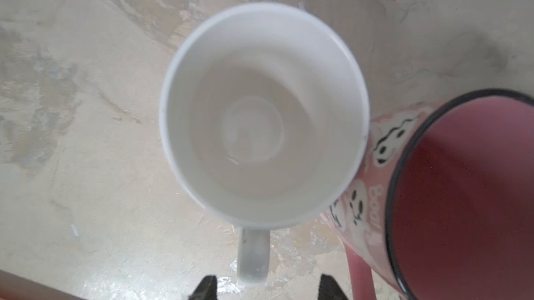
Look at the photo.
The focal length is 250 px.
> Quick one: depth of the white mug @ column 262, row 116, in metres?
Around 0.191 m.
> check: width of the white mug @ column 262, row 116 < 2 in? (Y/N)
N
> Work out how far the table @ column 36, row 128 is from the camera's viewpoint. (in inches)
It's about 6.9 in away.
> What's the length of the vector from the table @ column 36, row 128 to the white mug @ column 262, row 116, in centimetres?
~16.3 cm
